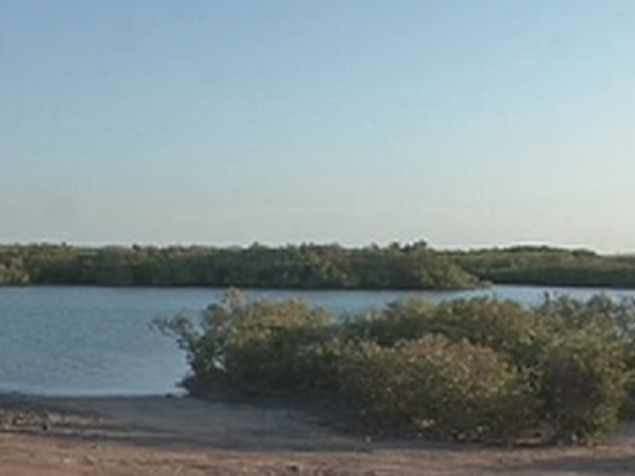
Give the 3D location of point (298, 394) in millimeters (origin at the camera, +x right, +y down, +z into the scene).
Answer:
(-301, 2524, 21596)

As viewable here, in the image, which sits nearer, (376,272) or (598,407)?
(598,407)

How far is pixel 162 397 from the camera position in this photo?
22.9 m

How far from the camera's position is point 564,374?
16291 millimetres

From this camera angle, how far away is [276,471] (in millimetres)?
12745

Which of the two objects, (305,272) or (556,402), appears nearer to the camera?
(556,402)

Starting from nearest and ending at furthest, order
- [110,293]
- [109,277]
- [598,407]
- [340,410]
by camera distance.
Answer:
[598,407]
[340,410]
[110,293]
[109,277]

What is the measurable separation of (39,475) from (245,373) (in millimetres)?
11167

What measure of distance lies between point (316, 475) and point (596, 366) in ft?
17.0

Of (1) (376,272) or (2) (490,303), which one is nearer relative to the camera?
(2) (490,303)

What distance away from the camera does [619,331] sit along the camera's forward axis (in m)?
24.6

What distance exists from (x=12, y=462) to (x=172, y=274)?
65.8 metres

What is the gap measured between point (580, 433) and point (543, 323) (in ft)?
21.9

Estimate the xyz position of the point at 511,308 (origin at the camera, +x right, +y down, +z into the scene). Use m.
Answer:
(3.17, 1.16, 22.14)

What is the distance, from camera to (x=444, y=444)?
52.6 feet

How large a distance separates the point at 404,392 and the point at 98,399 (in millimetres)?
7491

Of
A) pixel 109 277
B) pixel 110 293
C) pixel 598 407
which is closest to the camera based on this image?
pixel 598 407

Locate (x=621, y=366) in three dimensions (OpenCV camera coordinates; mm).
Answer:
(3978, 1692, 17725)

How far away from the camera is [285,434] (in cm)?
1690

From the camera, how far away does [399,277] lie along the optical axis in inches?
2695

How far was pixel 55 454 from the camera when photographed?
13781 millimetres

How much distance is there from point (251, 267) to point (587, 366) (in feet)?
191

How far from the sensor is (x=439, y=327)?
21922mm
